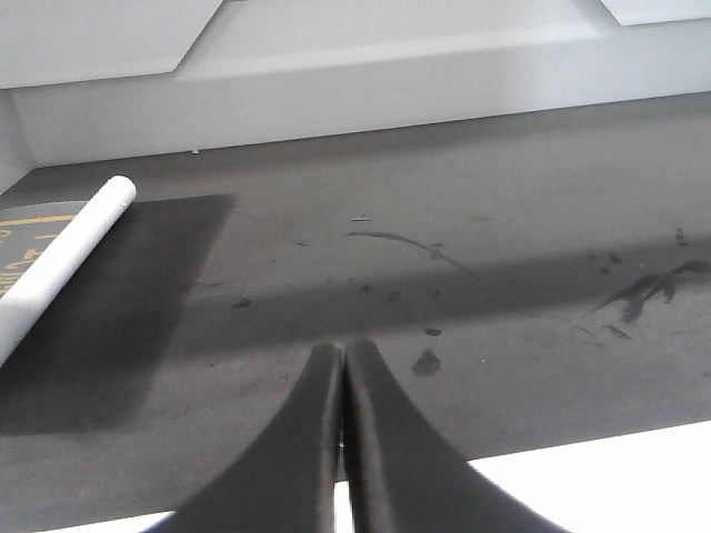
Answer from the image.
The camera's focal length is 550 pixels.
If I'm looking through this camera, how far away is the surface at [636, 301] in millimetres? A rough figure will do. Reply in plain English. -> The depth of the surface at [636, 301] is 418 mm.
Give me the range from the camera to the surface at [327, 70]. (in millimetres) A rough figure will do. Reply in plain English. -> The surface at [327, 70] appears at a camera distance of 903 mm.
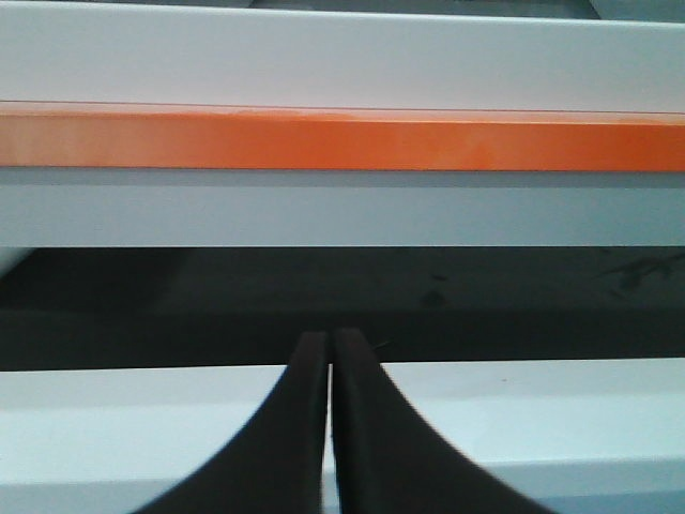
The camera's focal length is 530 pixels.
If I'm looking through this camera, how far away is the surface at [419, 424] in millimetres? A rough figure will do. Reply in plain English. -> The depth of the surface at [419, 424] is 79 mm.
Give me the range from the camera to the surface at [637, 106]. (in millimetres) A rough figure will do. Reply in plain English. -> The surface at [637, 106] appears at a camera distance of 230 mm.
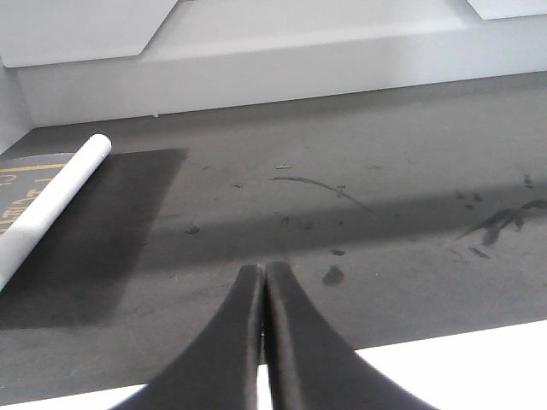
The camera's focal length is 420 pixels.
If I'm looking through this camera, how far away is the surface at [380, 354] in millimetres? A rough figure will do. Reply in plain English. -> The depth of the surface at [380, 354] is 270 mm.
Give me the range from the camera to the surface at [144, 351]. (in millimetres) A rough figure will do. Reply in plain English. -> The surface at [144, 351] appears at a camera distance of 316 mm.
